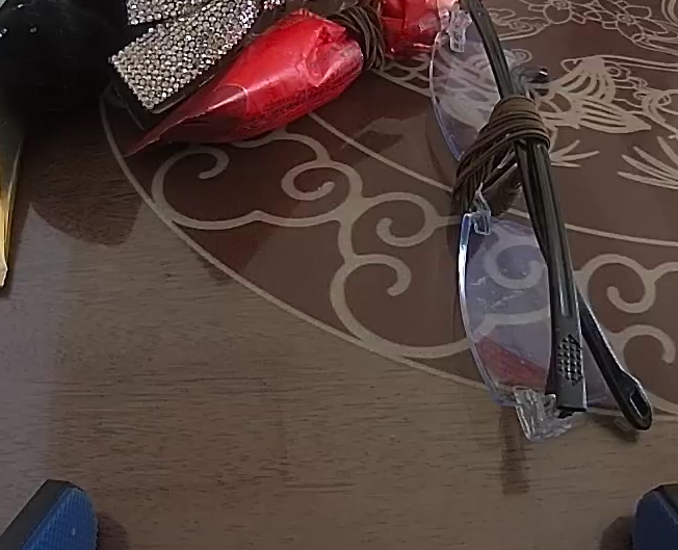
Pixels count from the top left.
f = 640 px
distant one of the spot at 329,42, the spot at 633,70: The spot at 633,70
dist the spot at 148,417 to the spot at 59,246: 58 millimetres
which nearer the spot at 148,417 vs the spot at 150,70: The spot at 148,417
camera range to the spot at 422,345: 138 millimetres
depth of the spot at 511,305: 143 millimetres
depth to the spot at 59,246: 158 millimetres
